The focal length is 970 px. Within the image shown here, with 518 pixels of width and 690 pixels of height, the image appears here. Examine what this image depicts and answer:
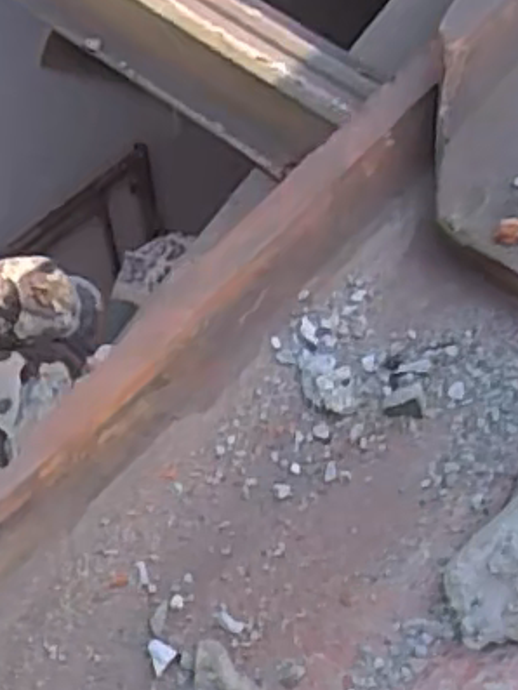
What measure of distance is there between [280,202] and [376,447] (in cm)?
9.6

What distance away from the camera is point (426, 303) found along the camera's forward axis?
1.119ft

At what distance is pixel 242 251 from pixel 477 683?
167 mm

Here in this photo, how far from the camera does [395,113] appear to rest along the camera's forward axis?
0.36 metres

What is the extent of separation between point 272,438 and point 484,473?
7.3 centimetres

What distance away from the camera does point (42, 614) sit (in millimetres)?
327

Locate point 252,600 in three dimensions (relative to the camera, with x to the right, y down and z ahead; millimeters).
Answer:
(-2, 84, 314)

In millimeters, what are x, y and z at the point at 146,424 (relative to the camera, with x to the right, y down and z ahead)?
(-38, 28, 341)

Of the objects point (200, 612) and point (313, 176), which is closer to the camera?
point (200, 612)

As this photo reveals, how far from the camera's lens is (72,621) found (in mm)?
325

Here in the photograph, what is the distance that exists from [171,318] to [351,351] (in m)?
0.06

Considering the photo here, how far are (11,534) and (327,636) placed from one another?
113 millimetres

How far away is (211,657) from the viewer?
0.30 meters

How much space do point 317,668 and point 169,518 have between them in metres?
0.07

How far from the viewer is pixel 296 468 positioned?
32.7 centimetres

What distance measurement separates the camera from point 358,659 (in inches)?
11.75

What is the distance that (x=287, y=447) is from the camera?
0.33 metres

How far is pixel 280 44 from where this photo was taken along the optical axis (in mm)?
415

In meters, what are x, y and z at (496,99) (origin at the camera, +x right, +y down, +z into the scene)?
(0.083, -0.084, 0.341)
